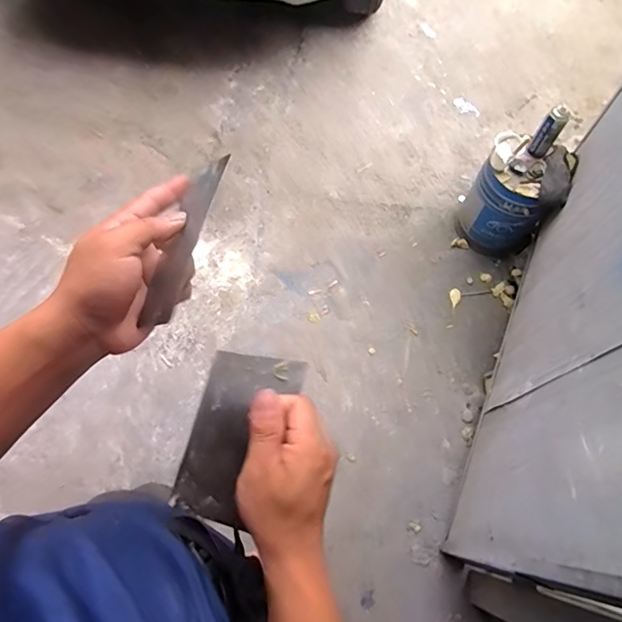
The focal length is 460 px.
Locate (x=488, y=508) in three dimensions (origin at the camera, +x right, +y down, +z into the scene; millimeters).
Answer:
(425, 474, 1097)

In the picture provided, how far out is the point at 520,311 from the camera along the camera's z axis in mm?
1483

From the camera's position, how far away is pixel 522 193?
1.500 m

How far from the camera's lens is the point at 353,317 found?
169.1cm

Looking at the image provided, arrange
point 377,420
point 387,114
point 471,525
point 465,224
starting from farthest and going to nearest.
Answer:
point 387,114, point 465,224, point 377,420, point 471,525

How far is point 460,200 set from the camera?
1938mm

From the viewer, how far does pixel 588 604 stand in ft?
2.405

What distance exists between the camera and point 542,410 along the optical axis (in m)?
1.011

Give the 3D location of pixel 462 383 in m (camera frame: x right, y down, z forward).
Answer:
(0.525, 0.250, 1.587)

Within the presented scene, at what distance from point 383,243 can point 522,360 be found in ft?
2.438

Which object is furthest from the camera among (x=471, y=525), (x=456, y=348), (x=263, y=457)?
(x=456, y=348)

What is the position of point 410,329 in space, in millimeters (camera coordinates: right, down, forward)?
(365, 66, 1681)

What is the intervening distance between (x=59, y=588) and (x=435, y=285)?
5.417 ft

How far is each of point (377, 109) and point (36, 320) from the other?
2109 mm

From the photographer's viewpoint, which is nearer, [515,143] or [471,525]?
[471,525]

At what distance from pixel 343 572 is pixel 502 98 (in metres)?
2.203

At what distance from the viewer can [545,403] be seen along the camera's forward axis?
101.4 centimetres

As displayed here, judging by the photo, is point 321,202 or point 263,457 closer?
point 263,457

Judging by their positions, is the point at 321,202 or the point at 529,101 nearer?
the point at 321,202

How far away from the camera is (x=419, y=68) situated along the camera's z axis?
2263 mm

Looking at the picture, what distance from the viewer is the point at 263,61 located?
2.243m

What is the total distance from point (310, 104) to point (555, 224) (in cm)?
125.0

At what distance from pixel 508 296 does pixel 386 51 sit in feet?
4.588
